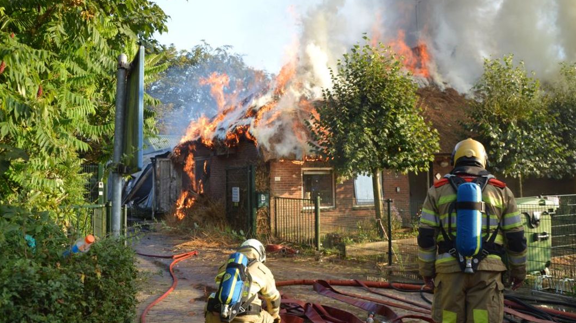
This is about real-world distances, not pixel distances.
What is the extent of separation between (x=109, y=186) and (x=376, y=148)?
16.8m

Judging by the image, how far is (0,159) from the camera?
5.58 meters

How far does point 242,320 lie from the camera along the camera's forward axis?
381 cm

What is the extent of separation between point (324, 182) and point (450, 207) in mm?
11061

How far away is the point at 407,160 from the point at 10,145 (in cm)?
860

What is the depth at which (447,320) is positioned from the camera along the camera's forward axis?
382 centimetres

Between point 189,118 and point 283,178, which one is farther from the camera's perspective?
point 189,118

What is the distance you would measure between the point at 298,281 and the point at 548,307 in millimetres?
3768

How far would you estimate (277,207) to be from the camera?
13.7 metres

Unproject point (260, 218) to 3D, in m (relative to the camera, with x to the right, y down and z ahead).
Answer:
(-0.77, 1.63, 13.69)

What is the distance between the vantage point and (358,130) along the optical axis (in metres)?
11.2

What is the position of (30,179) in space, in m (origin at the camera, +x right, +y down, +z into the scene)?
(-3.17, 0.23, 5.95)

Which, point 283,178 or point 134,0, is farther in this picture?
point 283,178

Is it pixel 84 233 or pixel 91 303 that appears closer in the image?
pixel 91 303

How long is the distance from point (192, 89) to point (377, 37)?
32699mm

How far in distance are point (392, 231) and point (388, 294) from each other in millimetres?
3539

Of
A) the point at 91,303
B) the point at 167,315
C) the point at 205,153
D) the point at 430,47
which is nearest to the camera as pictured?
the point at 91,303

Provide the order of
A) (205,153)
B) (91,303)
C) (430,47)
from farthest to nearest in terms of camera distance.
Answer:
1. (430,47)
2. (205,153)
3. (91,303)

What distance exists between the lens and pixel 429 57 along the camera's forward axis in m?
21.7

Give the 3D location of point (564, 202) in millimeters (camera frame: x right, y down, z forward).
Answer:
(5273, 786, 9240)

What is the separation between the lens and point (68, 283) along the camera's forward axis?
3.56 metres

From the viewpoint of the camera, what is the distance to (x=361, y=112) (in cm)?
1132

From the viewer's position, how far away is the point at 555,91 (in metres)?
15.6
